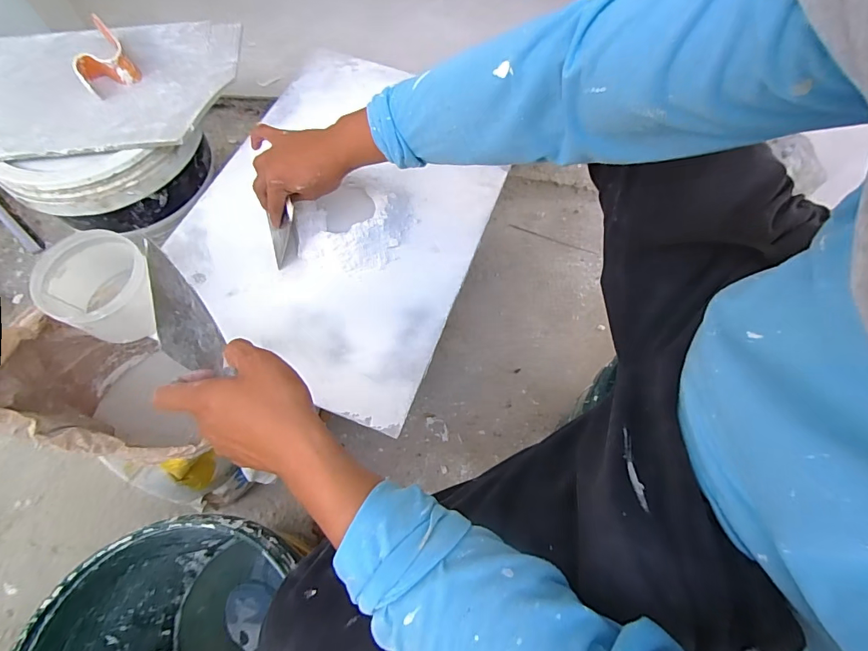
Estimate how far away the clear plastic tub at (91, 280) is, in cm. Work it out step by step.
Opposite edges: (28, 286), (150, 286)
Real size: about 15.0 cm
Apparent size = 150 - 28 = 122 px
Focal length: about 430 px
Depth = focal length * real size / apparent size = 430 * 15.0 / 122 = 52.9 cm
